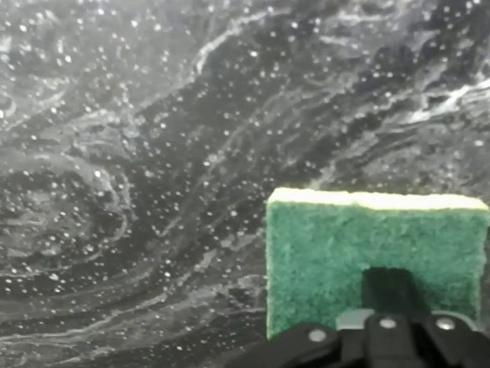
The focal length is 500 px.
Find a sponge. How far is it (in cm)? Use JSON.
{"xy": [370, 240], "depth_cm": 16.3}
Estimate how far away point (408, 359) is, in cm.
10.4
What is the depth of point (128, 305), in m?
0.197
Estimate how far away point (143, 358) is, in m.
0.207
